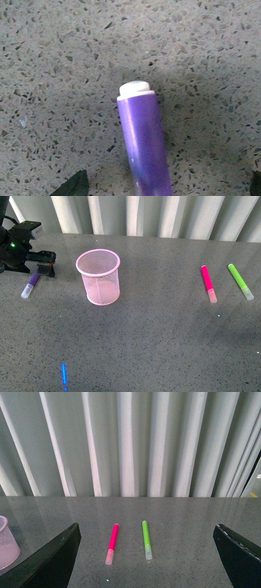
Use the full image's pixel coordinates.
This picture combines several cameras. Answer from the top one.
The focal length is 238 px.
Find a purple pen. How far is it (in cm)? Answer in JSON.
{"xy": [151, 188], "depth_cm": 9.3}
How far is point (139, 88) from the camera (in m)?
0.090
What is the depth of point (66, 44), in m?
0.101
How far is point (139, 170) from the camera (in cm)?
9.3
